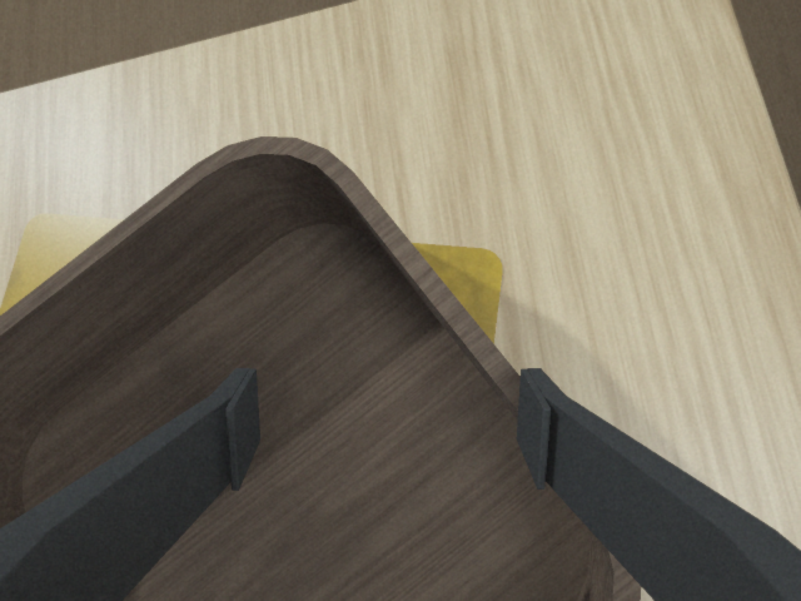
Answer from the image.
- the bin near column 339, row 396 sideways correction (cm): 2.2 to the left
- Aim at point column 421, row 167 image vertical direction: up
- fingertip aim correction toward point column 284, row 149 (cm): 3.8 to the left / 7.1 up
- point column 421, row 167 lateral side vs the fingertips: right
